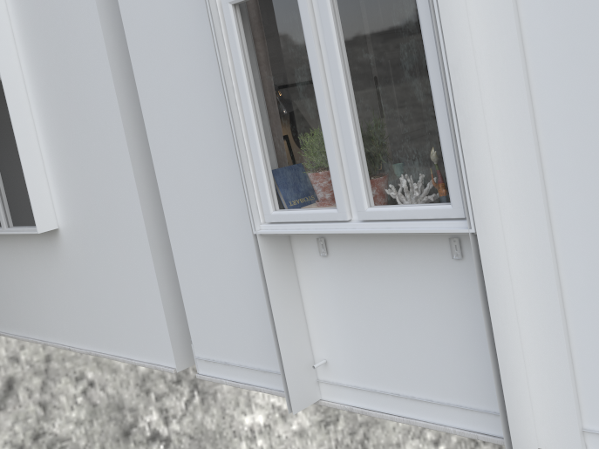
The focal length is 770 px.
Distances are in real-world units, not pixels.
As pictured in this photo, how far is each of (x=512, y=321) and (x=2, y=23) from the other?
11.7 ft

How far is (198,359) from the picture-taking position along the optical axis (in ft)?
13.3

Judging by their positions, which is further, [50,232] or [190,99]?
[50,232]

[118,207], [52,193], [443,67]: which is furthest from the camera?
[52,193]

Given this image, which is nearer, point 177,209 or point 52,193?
point 177,209

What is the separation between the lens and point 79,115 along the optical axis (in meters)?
4.33

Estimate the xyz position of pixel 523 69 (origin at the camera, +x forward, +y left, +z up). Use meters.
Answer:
(2.30, -0.68, 0.47)

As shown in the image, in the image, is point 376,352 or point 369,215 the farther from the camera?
point 376,352

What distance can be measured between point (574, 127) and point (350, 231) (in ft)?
2.92

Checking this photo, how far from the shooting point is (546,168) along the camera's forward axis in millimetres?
2354

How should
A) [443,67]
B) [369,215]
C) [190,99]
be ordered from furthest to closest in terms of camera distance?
[190,99], [369,215], [443,67]

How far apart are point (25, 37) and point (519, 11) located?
3246 mm

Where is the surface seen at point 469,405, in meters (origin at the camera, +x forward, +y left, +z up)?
(2.82, -0.62, -0.66)

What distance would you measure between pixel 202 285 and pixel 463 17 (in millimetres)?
2035

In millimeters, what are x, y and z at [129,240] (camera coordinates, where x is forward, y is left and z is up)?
(4275, 926, -84)

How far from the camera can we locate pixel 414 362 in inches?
117

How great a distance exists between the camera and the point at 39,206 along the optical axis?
4772 millimetres

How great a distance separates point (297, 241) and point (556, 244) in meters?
1.20

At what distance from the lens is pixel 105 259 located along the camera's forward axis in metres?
4.52

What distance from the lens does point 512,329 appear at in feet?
8.27

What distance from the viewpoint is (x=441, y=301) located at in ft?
9.17

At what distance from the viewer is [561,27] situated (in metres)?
2.20

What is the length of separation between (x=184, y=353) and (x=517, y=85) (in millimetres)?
2605
